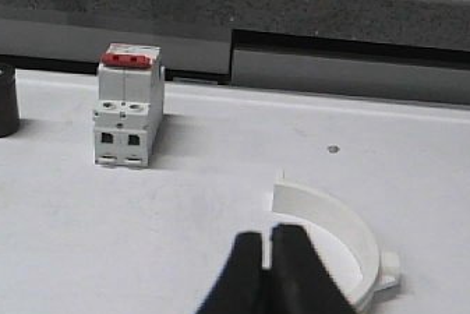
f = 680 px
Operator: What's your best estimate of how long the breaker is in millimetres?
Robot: 83
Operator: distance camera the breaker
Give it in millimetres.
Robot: 452
